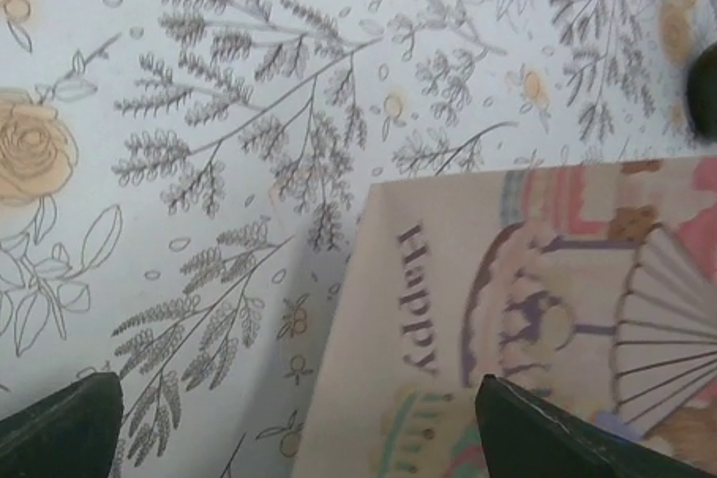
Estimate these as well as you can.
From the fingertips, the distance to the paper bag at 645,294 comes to 0.081 meters.
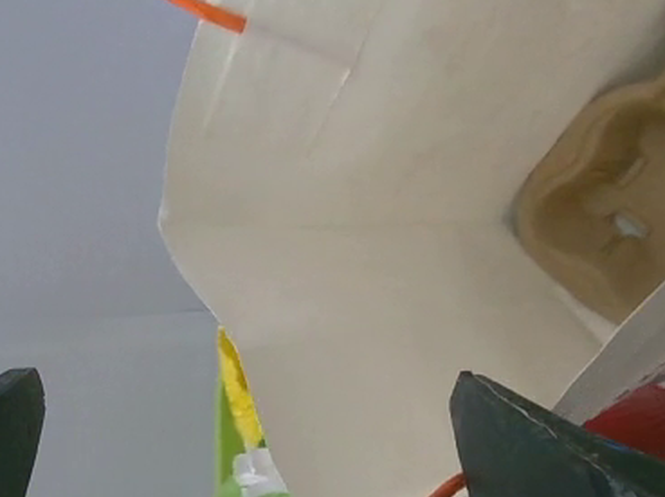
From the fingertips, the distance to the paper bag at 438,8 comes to 0.162 meters.
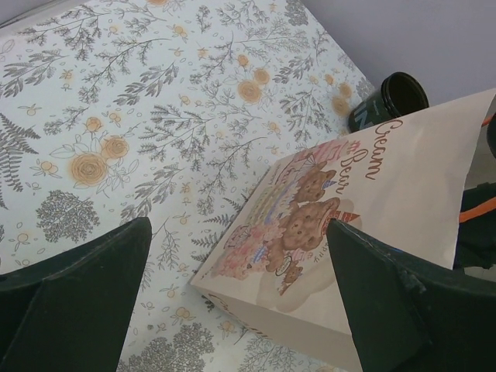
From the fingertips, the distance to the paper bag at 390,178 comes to 0.140 meters.
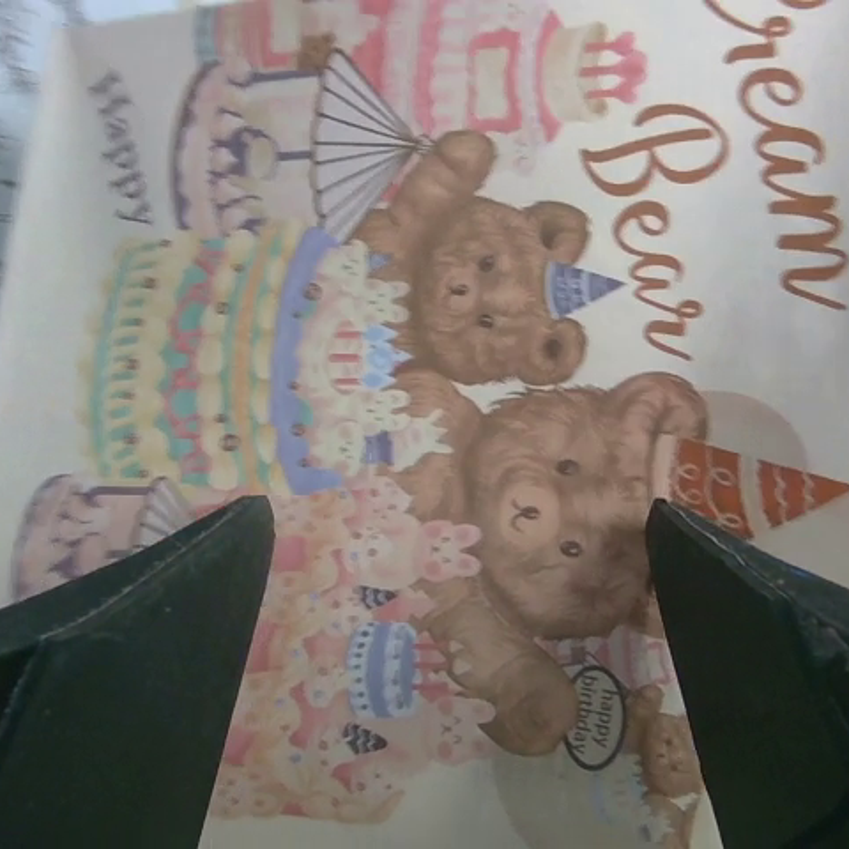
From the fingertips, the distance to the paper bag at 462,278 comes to 0.063 meters.
